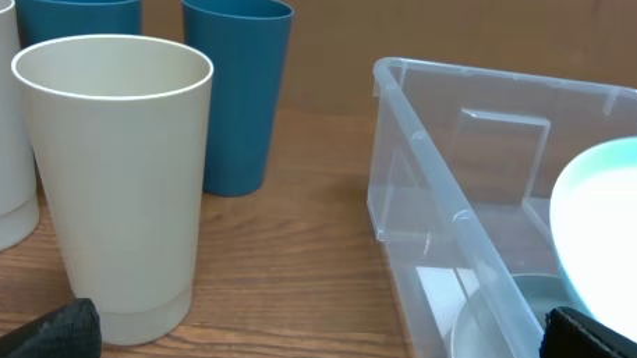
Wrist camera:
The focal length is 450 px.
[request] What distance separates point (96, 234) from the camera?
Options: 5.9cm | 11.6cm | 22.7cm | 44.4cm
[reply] 22.7cm
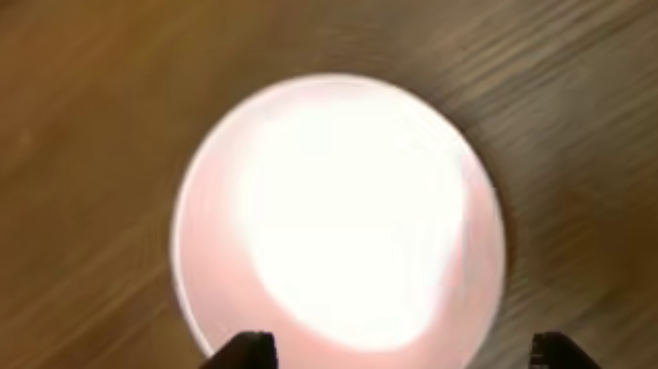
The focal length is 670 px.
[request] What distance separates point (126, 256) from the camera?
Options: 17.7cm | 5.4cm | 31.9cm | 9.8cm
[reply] 31.9cm
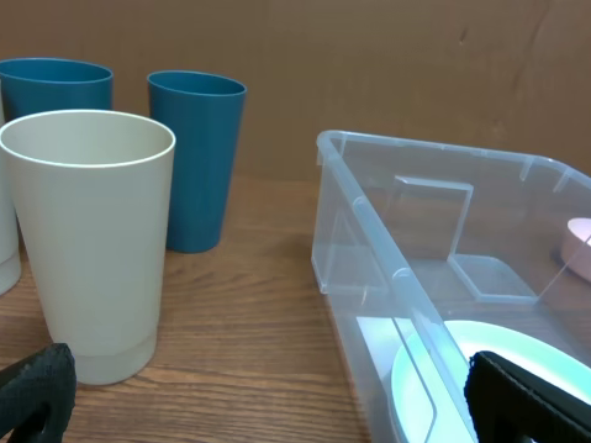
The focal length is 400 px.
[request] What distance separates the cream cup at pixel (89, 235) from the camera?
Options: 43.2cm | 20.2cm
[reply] 20.2cm
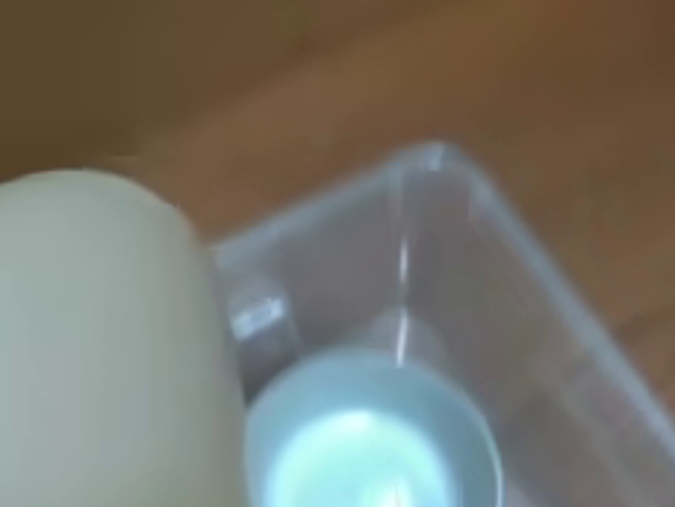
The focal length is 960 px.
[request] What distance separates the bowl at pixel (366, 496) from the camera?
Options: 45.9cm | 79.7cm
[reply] 45.9cm
